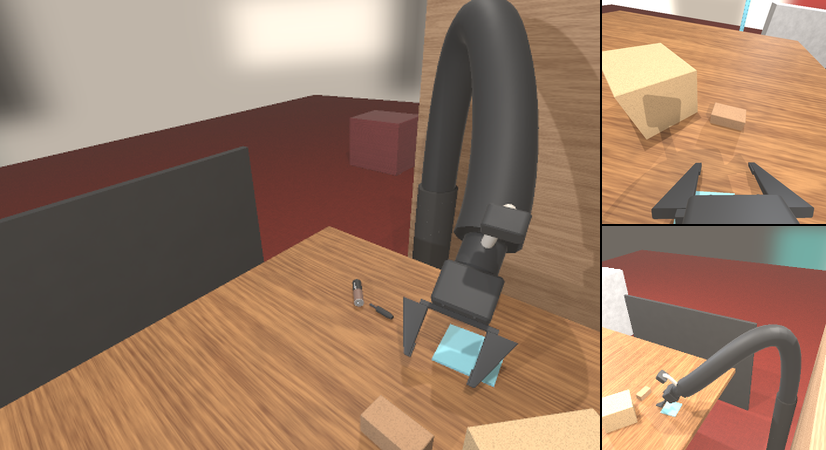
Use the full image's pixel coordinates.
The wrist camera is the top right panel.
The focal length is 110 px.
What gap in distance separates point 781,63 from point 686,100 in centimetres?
42.7

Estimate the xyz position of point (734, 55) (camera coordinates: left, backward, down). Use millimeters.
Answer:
(-81, -439, -221)

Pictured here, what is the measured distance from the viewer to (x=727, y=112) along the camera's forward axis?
0.202 metres

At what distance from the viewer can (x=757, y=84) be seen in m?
0.321

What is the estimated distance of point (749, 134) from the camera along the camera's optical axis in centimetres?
20.8

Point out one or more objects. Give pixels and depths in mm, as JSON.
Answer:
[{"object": "box", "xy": [728, 116], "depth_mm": 196}]

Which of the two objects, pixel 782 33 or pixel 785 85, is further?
pixel 782 33

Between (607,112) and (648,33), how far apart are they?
478 mm

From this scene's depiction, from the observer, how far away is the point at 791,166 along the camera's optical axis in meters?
0.177

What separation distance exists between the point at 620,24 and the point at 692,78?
694 millimetres

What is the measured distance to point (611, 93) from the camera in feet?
0.793

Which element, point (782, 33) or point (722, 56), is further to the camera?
point (782, 33)

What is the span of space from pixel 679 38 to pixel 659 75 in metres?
0.473

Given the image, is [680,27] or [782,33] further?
[782,33]

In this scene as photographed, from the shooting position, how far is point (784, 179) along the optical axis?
0.164 meters

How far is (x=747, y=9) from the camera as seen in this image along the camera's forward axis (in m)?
1.657

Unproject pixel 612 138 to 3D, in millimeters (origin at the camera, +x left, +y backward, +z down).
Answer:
(162, -178, 43)

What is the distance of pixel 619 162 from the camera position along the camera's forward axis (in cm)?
15.7
